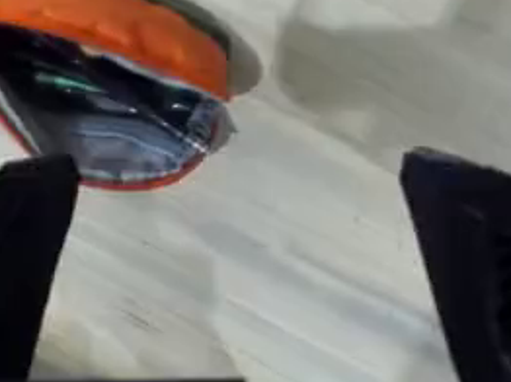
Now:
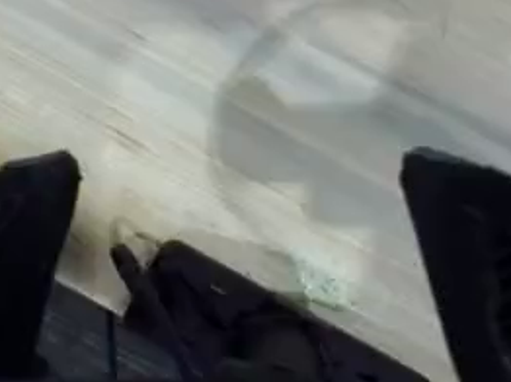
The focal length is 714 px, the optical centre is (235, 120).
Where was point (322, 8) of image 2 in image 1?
[297, 224]
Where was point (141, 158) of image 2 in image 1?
[152, 336]
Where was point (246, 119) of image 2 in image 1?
[237, 309]
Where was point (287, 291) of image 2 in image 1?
out of view
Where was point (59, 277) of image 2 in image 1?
out of view
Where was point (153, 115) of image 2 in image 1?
[160, 303]
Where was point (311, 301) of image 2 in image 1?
out of view
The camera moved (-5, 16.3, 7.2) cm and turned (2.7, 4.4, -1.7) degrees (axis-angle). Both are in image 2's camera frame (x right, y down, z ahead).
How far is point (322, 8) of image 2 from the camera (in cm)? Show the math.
In image 1: (297, 224)
Lens distortion: small
Corrected for the turn = (297, 224) rotated by (-2.7, -4.4, 1.7) degrees = (239, 259)
Shift in y = 259 - 8 = 251 px
Pixels from centre = 259 - 120 = 139 px
Depth = (focal length * move down - pixels from centre * move ahead) / shift = (714 * 16.3 - 139 * 7.2) / 251 = (11638.2 - 1000.8) / 251 = 10637.4 / 251 = 42.4 cm
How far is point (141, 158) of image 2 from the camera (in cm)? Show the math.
In image 1: (152, 336)
Lens distortion: small
Corrected for the turn = (152, 336) rotated by (-2.7, -4.4, 1.7) degrees = (87, 373)
Shift in y = 373 - 158 = 215 px
Pixels from centre = 373 - 120 = 253 px
Depth = (focal length * move down - pixels from centre * move ahead) / shift = (714 * 16.3 - 253 * 7.2) / 215 = (11638.2 - 1821.6) / 215 = 9816.6 / 215 = 45.7 cm
